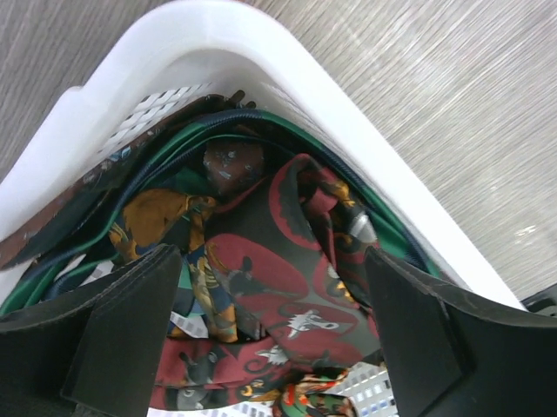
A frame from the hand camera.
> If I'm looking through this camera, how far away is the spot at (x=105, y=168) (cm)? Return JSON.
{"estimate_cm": 14.0}
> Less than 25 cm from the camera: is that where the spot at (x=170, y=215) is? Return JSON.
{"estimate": true}
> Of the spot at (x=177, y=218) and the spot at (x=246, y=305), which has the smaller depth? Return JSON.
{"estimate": "spot at (x=177, y=218)"}
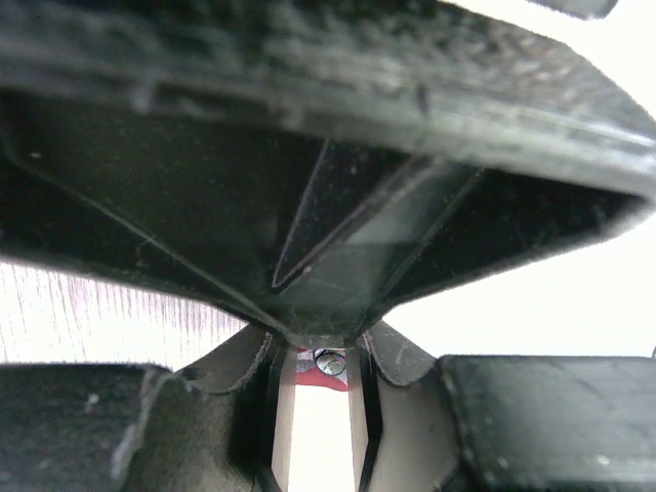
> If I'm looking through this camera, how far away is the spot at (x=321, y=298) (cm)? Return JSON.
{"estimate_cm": 7.5}
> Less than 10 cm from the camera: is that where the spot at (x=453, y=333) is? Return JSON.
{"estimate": false}
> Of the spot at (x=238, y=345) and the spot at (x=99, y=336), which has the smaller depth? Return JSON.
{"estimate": "spot at (x=238, y=345)"}
